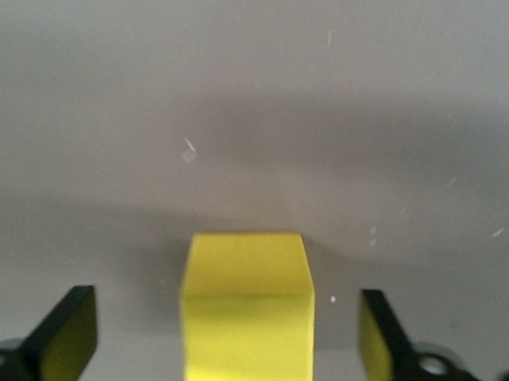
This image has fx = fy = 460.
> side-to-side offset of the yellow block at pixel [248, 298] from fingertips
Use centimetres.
right 0.6
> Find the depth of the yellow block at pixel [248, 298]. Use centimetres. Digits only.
16.5
